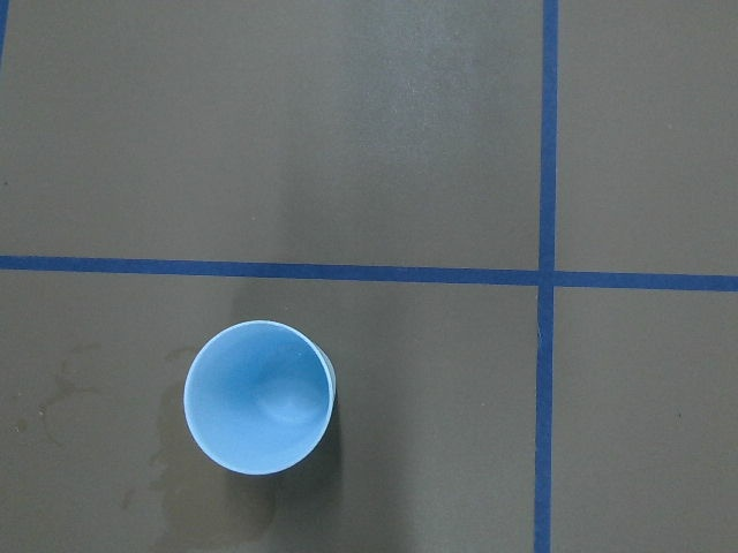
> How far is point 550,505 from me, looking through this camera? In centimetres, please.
Roughly 33.2 centimeters.
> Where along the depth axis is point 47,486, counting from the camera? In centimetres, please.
Around 35.3 centimeters.
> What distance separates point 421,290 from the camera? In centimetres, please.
34.8 centimeters, roughly.
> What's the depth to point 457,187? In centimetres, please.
The camera is 35.2 centimeters from point 457,187.
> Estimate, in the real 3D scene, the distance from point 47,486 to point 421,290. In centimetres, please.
My estimate is 28.1 centimeters.
